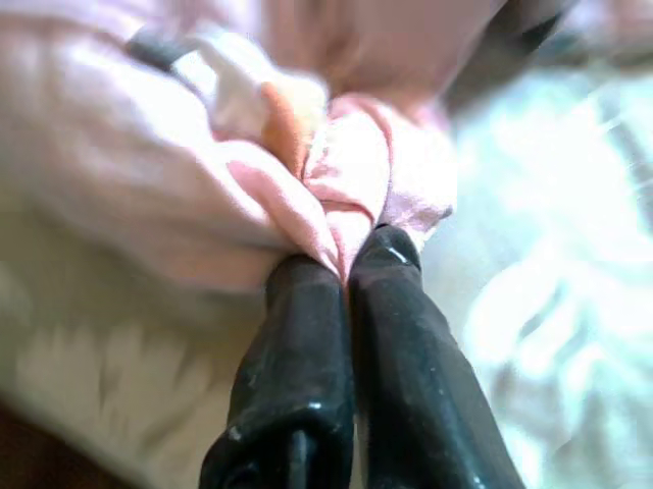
The distance between the lens and the point at <460, 146> is 13.9 centimeters.
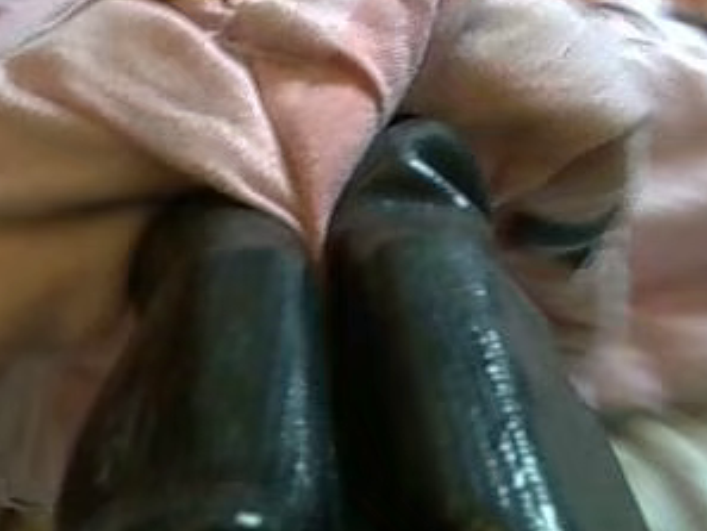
The distance between the lens and the point at <151, 132> is 8.7 centimeters.
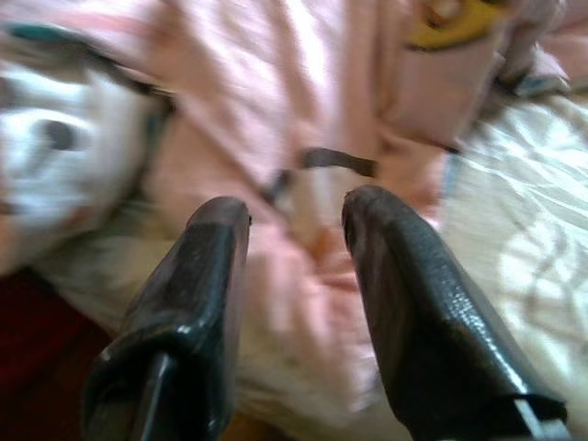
The distance between the lens and the point at <392, 254> is 6.7 centimeters.
